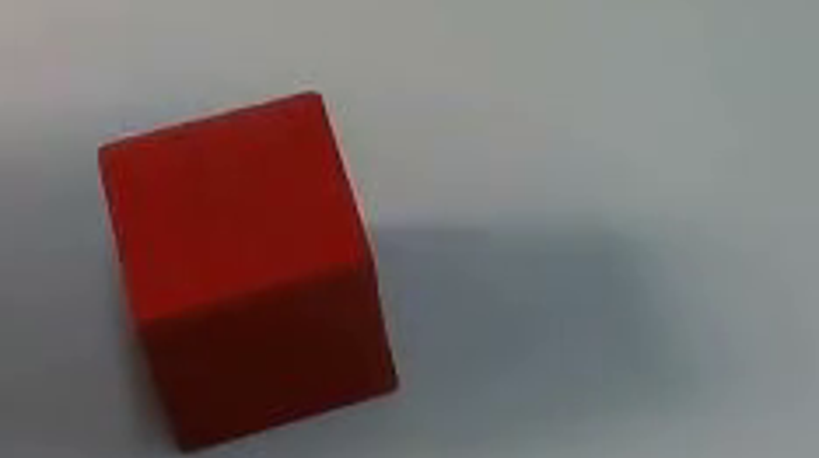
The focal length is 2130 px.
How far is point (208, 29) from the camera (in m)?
0.548
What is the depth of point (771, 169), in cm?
51.0
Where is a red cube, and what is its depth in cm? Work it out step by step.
Position in the image: (243, 242)
Edges: (208, 121), (286, 422)
Size in the image = sqrt((286 - 208)^2 + (422 - 121)^2) = 311 px
Real size ≈ 6.7 cm
Distance = focal length * real size / size in the image = 2130 * 6.7 / 311 = 45.9 cm
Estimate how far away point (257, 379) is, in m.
0.450
